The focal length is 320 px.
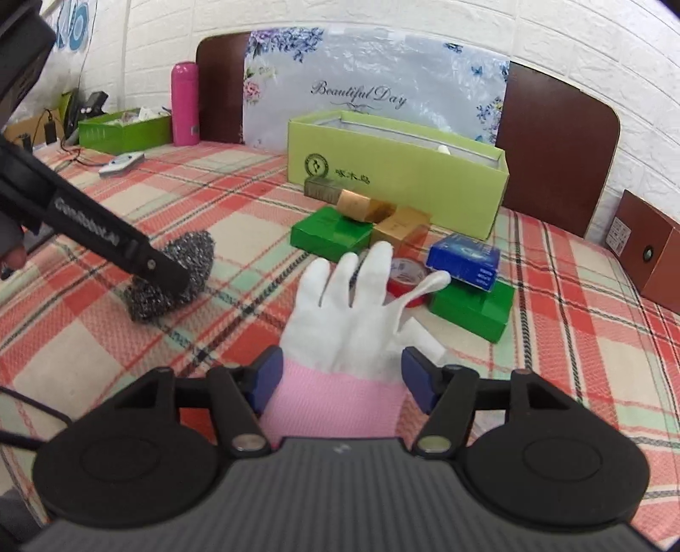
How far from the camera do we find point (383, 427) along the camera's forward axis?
0.12 metres

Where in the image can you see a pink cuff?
(338, 405)

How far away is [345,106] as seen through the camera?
49.1 centimetres

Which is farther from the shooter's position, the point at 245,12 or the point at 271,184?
the point at 245,12

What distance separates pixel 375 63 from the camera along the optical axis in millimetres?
431

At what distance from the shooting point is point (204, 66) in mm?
543

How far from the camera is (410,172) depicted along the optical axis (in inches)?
13.30

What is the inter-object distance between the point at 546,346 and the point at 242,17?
752 millimetres

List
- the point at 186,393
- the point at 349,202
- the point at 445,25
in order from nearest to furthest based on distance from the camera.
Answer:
the point at 186,393
the point at 349,202
the point at 445,25

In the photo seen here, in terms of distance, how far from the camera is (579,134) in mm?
354

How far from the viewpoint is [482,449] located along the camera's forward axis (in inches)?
2.00

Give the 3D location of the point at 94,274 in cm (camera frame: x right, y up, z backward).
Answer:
(-21.9, 0.2, -21.7)

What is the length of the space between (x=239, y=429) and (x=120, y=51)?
1126mm

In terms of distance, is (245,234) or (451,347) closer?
(451,347)

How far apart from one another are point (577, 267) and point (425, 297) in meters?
0.26

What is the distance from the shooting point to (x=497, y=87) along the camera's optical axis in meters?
0.38

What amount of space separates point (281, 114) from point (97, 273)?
1.486 feet

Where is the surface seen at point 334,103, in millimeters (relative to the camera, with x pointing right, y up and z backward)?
(-12, 301, -493)
